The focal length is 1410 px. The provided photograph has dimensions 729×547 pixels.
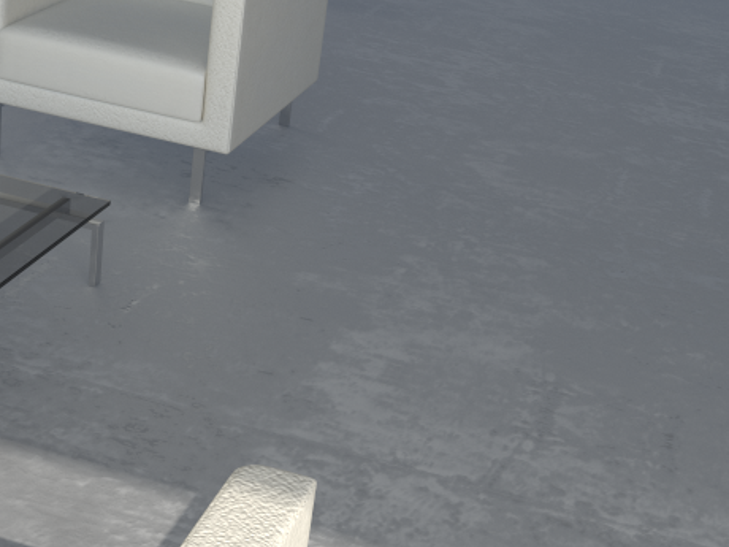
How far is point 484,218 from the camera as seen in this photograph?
391 centimetres

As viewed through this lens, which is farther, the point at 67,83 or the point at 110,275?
the point at 67,83

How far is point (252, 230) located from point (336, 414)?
912 mm

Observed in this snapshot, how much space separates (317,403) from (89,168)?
1.31m

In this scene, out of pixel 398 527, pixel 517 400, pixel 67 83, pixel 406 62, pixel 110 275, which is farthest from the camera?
pixel 406 62

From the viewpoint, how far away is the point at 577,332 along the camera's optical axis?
3.32 m

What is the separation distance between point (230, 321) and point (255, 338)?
0.30 feet

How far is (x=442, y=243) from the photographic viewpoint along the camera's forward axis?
12.1ft

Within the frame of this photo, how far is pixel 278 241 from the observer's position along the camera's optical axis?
11.7 feet

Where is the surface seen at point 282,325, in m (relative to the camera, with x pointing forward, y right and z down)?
(3.13, -0.18, 0.12)

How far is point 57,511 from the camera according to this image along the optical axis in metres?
2.38

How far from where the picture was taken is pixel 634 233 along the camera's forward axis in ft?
13.0

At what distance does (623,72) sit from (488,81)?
69 centimetres

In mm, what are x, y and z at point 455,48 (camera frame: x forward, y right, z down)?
(5539, 358, -886)

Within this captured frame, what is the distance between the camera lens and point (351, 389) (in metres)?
2.91

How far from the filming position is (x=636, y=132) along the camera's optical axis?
4.84m

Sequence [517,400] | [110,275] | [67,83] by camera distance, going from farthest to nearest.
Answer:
1. [67,83]
2. [110,275]
3. [517,400]

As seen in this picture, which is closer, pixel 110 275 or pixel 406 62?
pixel 110 275

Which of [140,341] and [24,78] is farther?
[24,78]

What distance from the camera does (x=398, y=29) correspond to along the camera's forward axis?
5690 mm

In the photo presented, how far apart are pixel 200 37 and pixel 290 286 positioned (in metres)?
0.84

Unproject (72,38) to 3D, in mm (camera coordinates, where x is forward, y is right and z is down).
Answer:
(3628, -758, -607)

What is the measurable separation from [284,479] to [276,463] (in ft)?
3.73
